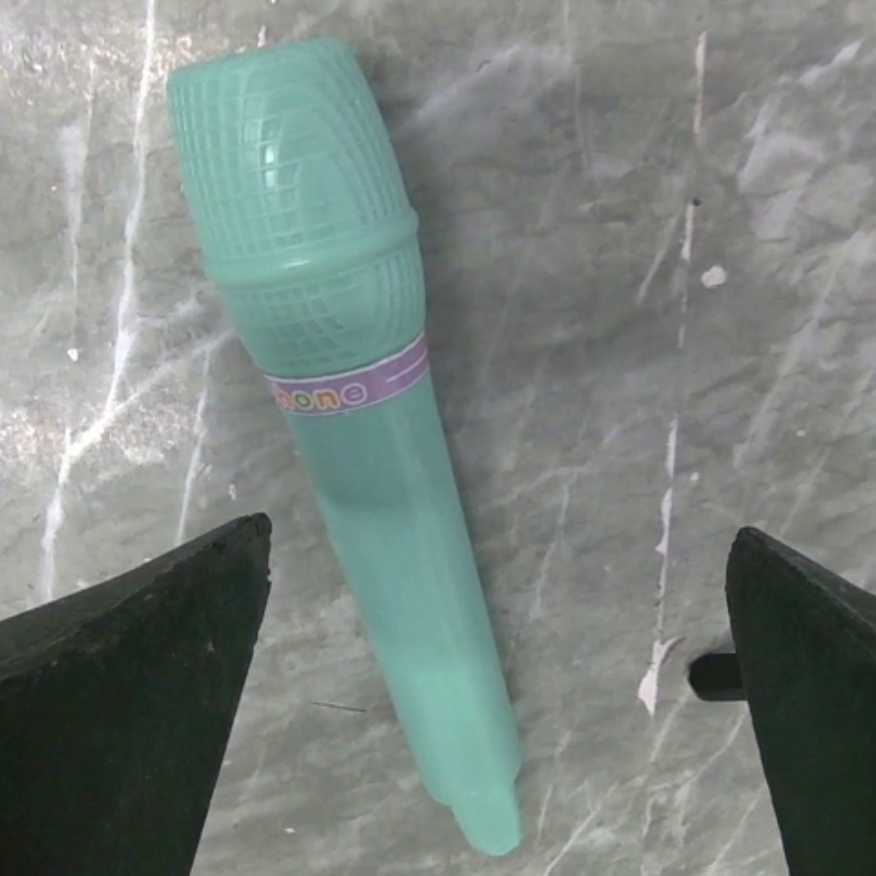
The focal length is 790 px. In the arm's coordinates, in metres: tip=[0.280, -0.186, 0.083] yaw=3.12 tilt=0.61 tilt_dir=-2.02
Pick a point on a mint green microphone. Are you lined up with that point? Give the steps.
Mint green microphone: at (291, 177)
Going straight down, the gripper lands at: (453, 455)
Gap right in the picture: about -0.032 m
Gap up in the picture: about 0.063 m
Picture right, in the arm's axes = (cos(yaw), sin(yaw)) = (cos(3.12), sin(3.12)) = (-1.000, 0.022)
Picture up, in the arm's axes = (-sin(yaw), cos(yaw)) = (-0.022, -1.000)
Move = gap right * picture right + gap up * picture up = -0.032 * (-1.000, 0.022) + 0.063 * (-0.022, -1.000) = (0.031, -0.064) m
Target = tip + move = (0.280, -0.186) + (0.031, -0.064) = (0.311, -0.250) m
Distance to move = sqrt(0.031^2 + (-0.064)^2) = 0.071 m
Lined up (within 0.02 m)? 0.071 >= 0.02, so no
